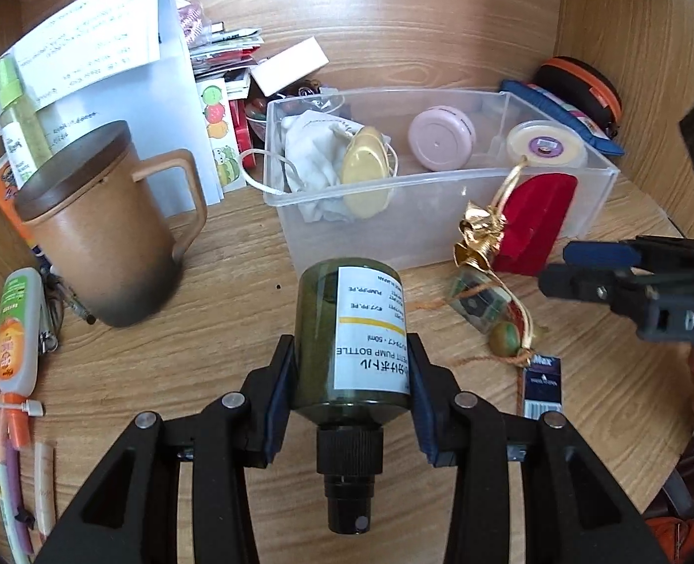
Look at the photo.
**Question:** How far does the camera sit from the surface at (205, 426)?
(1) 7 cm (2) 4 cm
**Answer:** (1) 7 cm

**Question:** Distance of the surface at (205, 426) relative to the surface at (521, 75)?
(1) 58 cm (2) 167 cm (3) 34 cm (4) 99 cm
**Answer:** (1) 58 cm

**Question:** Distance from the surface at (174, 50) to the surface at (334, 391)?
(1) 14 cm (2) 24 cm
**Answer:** (2) 24 cm

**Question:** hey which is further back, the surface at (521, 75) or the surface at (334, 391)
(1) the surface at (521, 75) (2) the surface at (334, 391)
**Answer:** (1) the surface at (521, 75)

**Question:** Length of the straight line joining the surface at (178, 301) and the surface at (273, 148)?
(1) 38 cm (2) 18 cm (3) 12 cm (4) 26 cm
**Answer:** (3) 12 cm

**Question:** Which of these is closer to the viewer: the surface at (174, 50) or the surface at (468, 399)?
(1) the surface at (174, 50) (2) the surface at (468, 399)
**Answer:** (2) the surface at (468, 399)

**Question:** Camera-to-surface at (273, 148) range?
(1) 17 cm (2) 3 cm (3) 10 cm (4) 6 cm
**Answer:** (1) 17 cm

